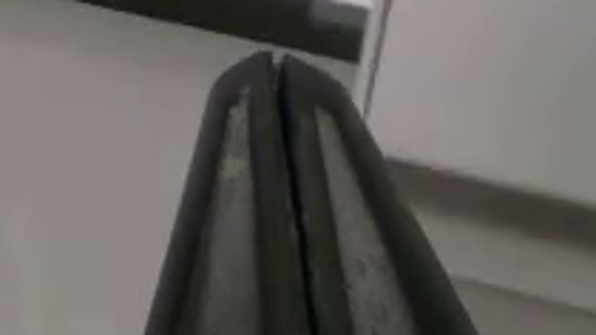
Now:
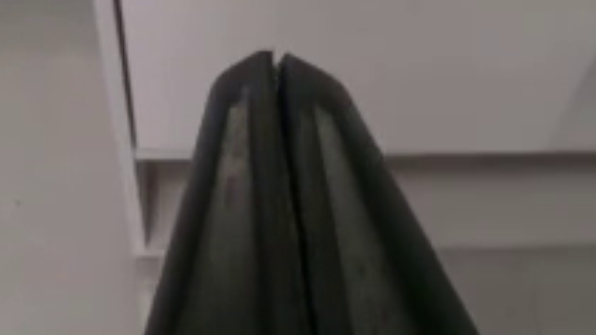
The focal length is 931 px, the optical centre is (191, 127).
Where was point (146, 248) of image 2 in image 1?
hidden
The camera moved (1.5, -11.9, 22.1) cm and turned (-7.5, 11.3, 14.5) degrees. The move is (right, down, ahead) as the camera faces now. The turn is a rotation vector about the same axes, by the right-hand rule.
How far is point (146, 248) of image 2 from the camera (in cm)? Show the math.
Same point in image 1: hidden, so can't triangulate
Depth ≈ 68.8 cm
